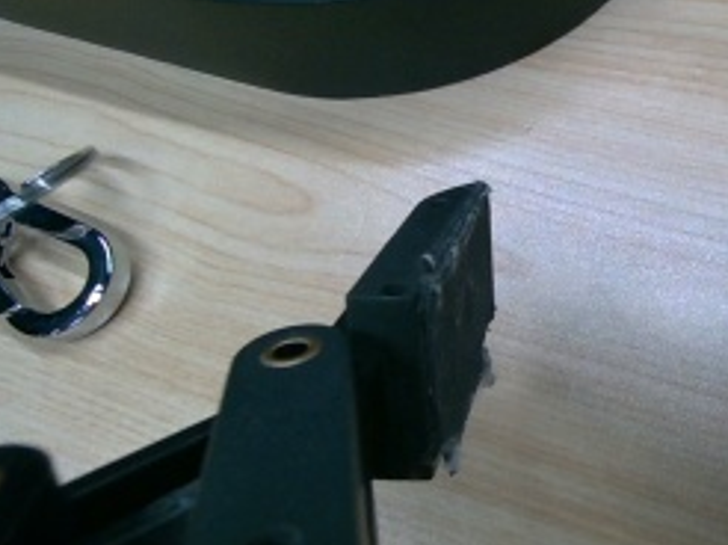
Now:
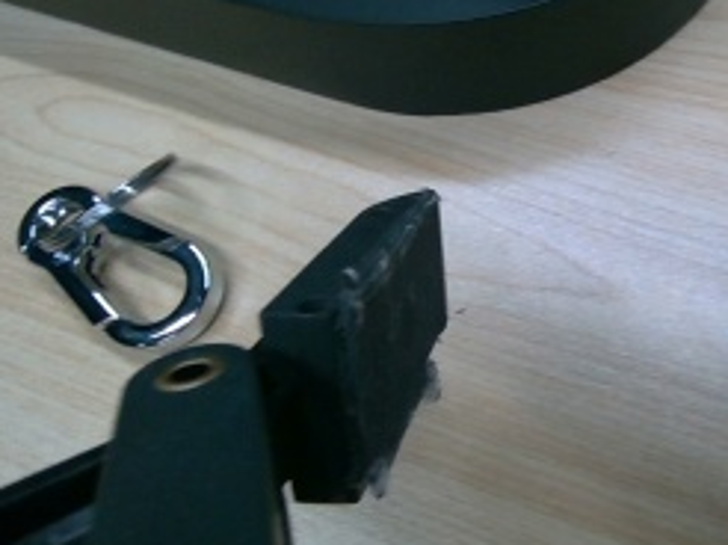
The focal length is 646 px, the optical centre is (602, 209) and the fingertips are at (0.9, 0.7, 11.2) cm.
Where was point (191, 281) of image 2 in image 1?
[94, 268]
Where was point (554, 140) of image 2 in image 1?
[471, 119]
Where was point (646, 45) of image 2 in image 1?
[570, 19]
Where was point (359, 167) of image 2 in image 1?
[276, 151]
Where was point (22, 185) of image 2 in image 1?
out of view
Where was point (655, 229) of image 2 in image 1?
[567, 203]
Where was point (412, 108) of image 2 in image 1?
[333, 91]
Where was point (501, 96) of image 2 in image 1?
[424, 75]
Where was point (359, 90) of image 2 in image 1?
[280, 75]
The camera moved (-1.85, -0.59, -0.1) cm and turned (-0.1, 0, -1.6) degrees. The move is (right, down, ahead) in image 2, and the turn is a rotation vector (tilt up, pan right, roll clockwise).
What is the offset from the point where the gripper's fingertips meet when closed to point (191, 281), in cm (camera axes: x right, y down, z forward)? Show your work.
In image 1: (94, 268)
Lens distortion: small
Without the rotation = (94, 268) rotated by (0.1, 0, 1.6) degrees = (93, 253)
Disparity in x = 93 − 191 = -98 px
Pixels from centre = 93 − 602 = -509 px
Depth = (focal length × move right − pixels from centre × move ahead) / disparity = (646 × (-1.85) − (-509) × (-0.1)) / (-98) = (-1195.1 − 50.9) / (-98) = -1246 / (-98) = 12.7 cm
Right of the camera = (x − centre x) × depth / focal length = (191 − 602) × 12.7 / 646 = -8.1 cm
Down from the camera = (y − centre y) × depth / focal length = (281 − 209) × 12.7 / 646 = 1.4 cm
Offset = (right, down, depth) − fingertips = (-8.1, 1.4, 12.7) − (0.9, 0.7, 11.2) = (-9.0, 0.7, 1.5) cm
Between the fingers? no
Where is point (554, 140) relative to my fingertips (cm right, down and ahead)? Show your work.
In image 1: (471, 119)
Lens distortion: small
Without the rotation = (471, 119) rotated by (0.1, 0, 1.6) degrees = (474, 114)
Disparity in x = 474 − 554 = -80 px
Pixels from centre = 474 − 602 = -128 px
Depth = (focal length × move right − pixels from centre × move ahead) / disparity = (646 × (-1.85) − (-128) × (-0.1)) / (-80) = (-1195.1 − 12.8) / (-80) = -1207.9 / (-80) = 15.1 cm
Right of the camera = (x − centre x) × depth / focal length = (554 − 602) × 15.1 / 646 = -1.1 cm
Down from the camera = (y − centre y) × depth / focal length = (140 − 209) × 15.1 / 646 = -1.6 cm
Offset = (right, down, depth) − fingertips = (-1.1, -1.6, 15.1) − (0.9, 0.7, 11.2) = (-2.0, -2.3, 3.9) cm
Between the fingers? no
